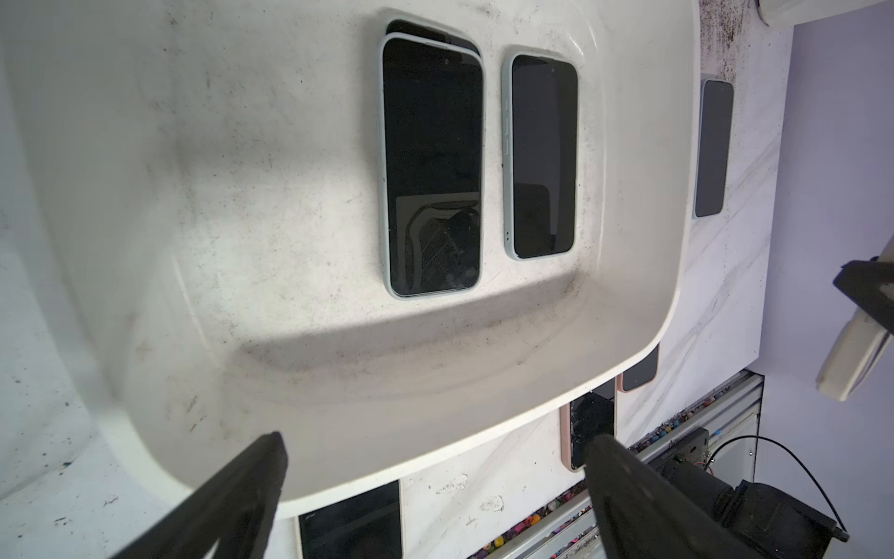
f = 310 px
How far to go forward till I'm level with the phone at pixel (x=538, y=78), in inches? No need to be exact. Something like 9 inches.
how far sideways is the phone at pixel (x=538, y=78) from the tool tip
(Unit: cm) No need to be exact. It's 8 centimetres to the right.
